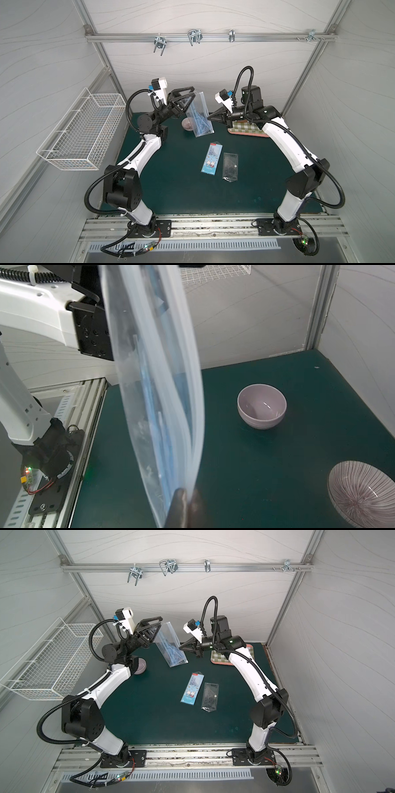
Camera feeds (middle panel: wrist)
The lilac bowl near (261, 406) is approximately 0.121 m in width.
When the striped bowl near (368, 502) and the lilac bowl near (261, 406) are compared by camera distance, the farther is the lilac bowl.
The direct distance between the striped bowl near (368, 502) and the lilac bowl near (261, 406) works out to 0.272 m.
